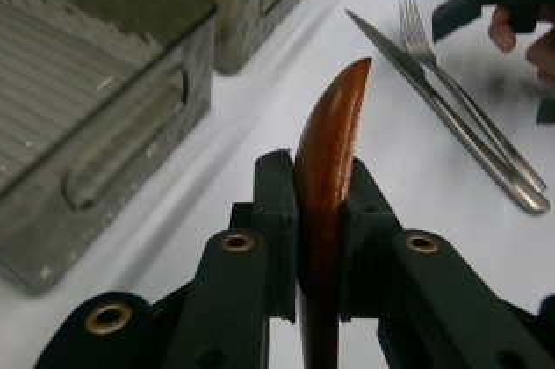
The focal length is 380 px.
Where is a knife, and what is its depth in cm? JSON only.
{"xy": [529, 197], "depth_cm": 24.9}
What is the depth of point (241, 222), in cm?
8.2
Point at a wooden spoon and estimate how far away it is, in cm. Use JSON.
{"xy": [322, 171], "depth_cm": 8.2}
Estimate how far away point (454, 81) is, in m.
0.30
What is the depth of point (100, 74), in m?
0.26
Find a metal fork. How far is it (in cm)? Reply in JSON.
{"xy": [415, 41], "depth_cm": 32.8}
